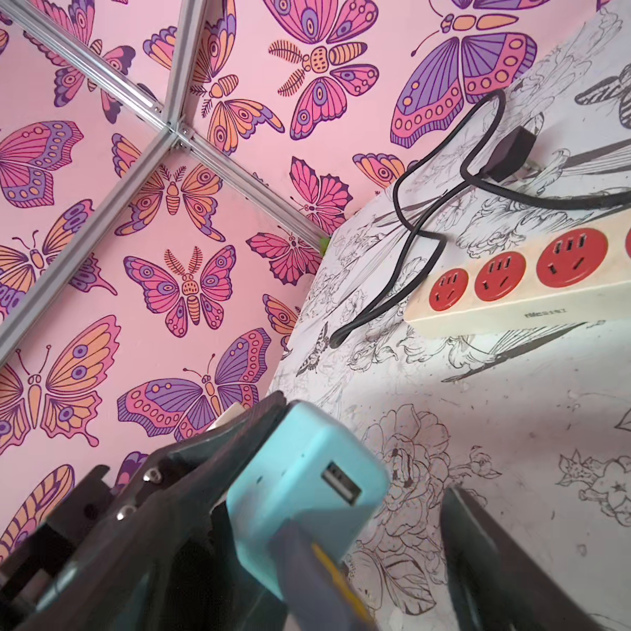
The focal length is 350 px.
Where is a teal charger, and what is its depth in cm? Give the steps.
Location: (313, 478)
Endpoints: (248, 464), (352, 542)
Apparent span = sqrt((352 - 248)**2 + (542 - 464)**2) = 130 px
True span ~ 3.7 cm
Distance from the camera = focal length * true span / apparent span = 350 * 3.7 / 130 = 10.0 cm
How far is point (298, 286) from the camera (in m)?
0.810
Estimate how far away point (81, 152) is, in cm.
65.7
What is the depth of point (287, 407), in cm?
12.6
